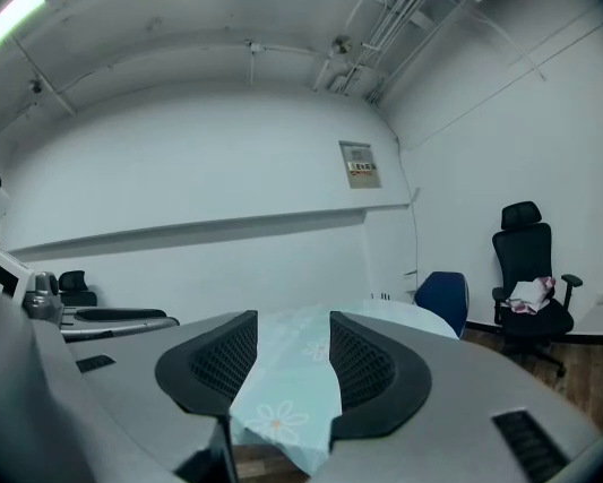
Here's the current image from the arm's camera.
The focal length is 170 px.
**Need depth of the spot at pixel x=425, y=231 from the camera.
a) 5.6 feet
b) 2.7 feet
c) 11.5 feet
d) 1.3 feet**
a

**Can you tell how far the spot at pixel x=396, y=207 is from the camera?
a) 3.7 feet
b) 5.8 feet**
b

**Guess how far the spot at pixel x=401, y=260 is from the lens.
a) 3.0 feet
b) 5.6 feet**
b

**Quick one: the spot at pixel x=419, y=247 nearer the lens than the spot at pixel x=164, y=253?
a) Yes
b) No**
b

**please estimate depth for the spot at pixel x=397, y=135
a) 2.0 feet
b) 5.7 feet
c) 1.2 feet
d) 3.4 feet**
b

**Estimate the real-world distance between the spot at pixel x=447, y=291 and the spot at pixel x=164, y=253.
a) 1.9 feet
b) 1.0 feet
c) 6.8 feet
d) 3.5 feet**
c

